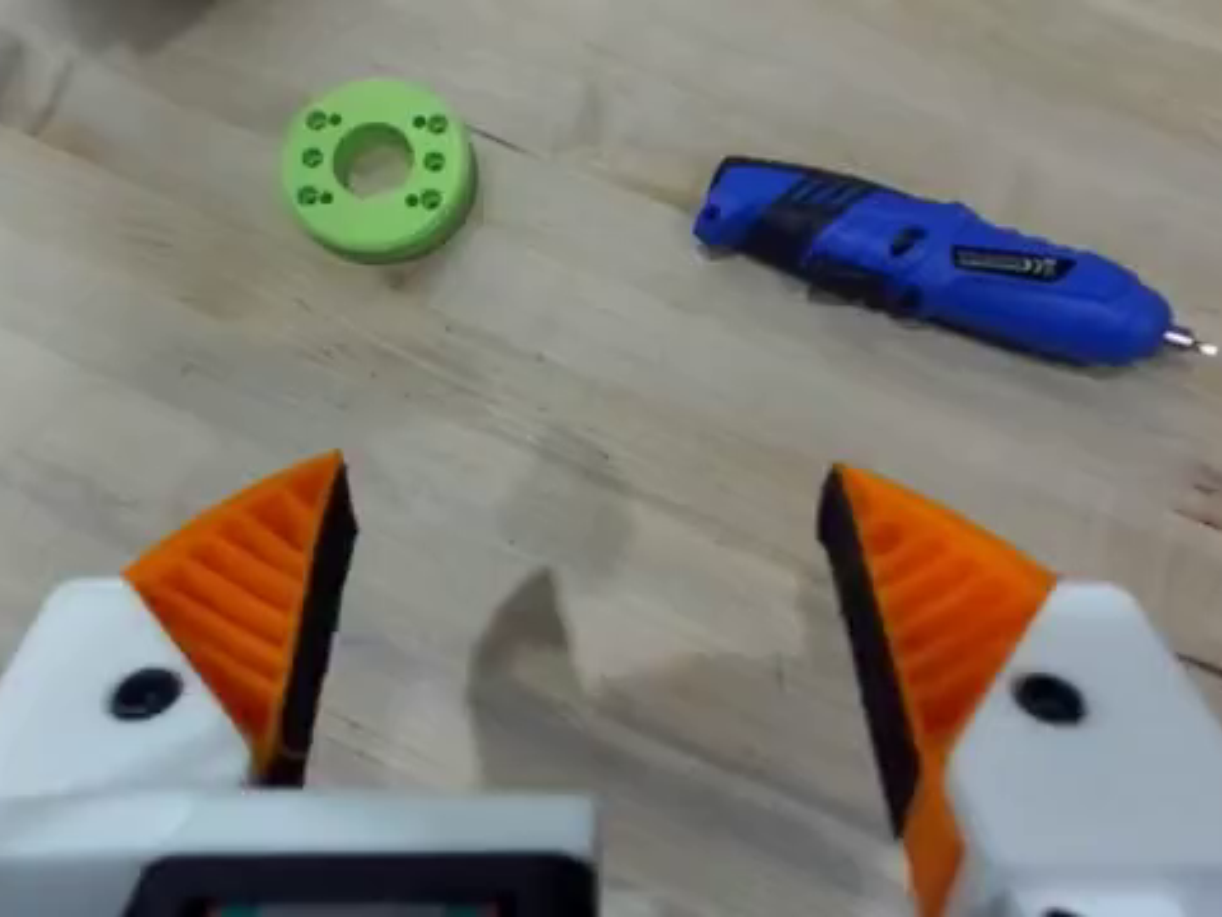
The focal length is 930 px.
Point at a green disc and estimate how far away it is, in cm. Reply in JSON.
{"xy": [383, 227], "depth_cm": 42.7}
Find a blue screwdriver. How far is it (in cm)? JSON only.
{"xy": [905, 253], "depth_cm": 39.7}
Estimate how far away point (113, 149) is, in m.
0.460
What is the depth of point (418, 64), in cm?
46.5
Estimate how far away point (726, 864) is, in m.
0.385
